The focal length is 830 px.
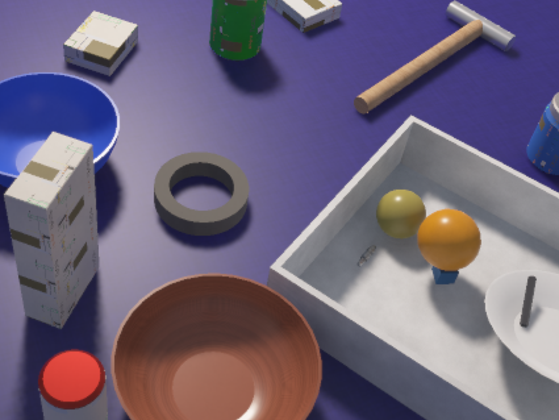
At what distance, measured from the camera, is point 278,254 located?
93.9cm

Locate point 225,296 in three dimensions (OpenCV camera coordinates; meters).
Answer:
(-0.055, 0.089, 0.849)

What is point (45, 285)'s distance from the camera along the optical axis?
2.587 ft

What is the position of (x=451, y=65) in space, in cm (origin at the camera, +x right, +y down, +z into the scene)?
(25.1, -21.1, 120.7)

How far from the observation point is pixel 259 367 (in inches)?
32.88

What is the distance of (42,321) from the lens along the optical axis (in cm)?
84.2

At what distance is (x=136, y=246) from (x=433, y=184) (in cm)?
37.8

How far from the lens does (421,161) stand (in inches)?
40.70

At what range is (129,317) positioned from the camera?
0.793 meters

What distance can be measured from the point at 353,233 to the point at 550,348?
0.806 ft

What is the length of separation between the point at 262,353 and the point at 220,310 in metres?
0.061

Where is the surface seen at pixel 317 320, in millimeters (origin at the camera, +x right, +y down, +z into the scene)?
(38, 111, 838)

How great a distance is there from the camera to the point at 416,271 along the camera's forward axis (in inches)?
37.18

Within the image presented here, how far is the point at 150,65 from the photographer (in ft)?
3.693

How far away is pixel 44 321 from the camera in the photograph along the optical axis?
2.759 feet
